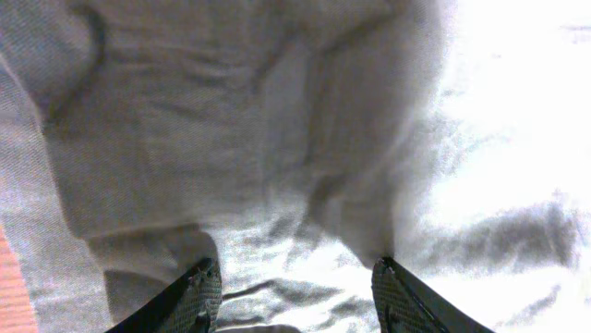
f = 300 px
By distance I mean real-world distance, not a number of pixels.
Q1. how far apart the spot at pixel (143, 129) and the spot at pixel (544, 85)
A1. approx. 0.132 meters

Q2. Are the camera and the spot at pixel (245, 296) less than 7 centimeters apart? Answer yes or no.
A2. no

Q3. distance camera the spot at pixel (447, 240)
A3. approx. 0.112 meters

